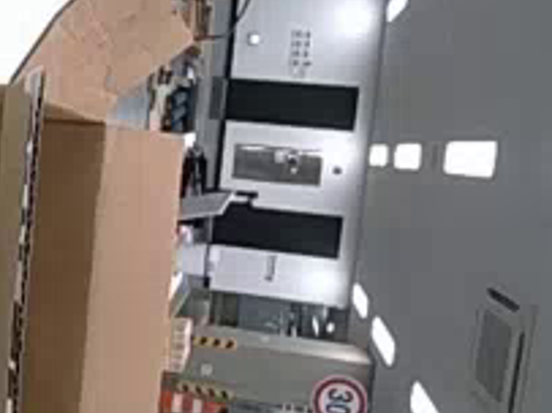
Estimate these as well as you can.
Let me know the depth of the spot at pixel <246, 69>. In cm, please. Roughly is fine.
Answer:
1079 cm
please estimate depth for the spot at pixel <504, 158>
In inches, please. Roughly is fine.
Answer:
192 in
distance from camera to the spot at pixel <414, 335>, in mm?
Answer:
6801 mm
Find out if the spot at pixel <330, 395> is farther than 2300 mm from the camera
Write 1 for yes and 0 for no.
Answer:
1
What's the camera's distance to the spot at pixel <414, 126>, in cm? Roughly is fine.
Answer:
798 cm
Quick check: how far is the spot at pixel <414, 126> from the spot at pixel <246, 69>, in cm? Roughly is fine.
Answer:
391 cm
